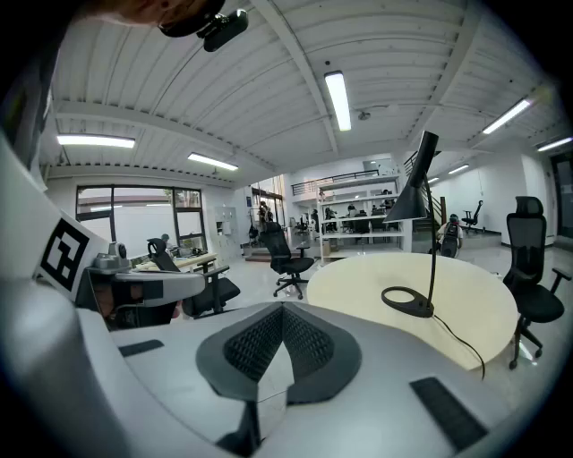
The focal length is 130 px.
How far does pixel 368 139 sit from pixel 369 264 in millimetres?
3423

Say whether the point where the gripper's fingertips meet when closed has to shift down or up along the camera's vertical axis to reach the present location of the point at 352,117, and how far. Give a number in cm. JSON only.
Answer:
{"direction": "up", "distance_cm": 221.2}

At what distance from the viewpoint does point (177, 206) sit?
3548 mm

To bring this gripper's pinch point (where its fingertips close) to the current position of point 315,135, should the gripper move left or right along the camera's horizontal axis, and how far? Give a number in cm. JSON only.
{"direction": "right", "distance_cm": 69.5}

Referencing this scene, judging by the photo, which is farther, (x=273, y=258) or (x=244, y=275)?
(x=244, y=275)

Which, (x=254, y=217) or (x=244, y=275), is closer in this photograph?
(x=244, y=275)

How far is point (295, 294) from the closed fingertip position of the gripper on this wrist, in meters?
2.05

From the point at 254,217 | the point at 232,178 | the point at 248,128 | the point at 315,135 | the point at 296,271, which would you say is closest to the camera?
the point at 296,271

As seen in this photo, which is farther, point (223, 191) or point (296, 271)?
point (223, 191)

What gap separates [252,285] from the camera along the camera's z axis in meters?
2.46

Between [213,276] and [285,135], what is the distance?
9.319 feet

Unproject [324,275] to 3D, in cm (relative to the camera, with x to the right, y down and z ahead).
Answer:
(24.5, 24.4, 77.0)

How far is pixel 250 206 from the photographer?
5658 mm

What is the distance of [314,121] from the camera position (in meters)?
2.02

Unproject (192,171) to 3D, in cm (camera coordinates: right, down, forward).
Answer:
(-265.6, -183.1, 332.2)

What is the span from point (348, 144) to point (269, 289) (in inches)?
149.40

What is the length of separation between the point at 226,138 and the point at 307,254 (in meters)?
3.68

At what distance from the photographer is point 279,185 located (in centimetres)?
635.2

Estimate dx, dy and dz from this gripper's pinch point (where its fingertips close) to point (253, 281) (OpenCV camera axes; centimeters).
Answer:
(-59.6, 91.7, 255.9)

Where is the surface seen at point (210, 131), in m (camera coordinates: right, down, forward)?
(-1.314, -1.872, 1.947)

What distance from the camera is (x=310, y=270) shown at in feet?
9.27

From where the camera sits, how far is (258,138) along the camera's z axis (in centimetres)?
244.7

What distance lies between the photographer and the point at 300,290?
6.251 feet

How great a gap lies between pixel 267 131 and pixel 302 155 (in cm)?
141.0

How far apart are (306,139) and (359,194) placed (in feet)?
18.90

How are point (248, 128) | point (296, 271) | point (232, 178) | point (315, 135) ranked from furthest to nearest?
1. point (232, 178)
2. point (315, 135)
3. point (248, 128)
4. point (296, 271)

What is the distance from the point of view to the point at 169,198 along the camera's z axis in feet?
10.94
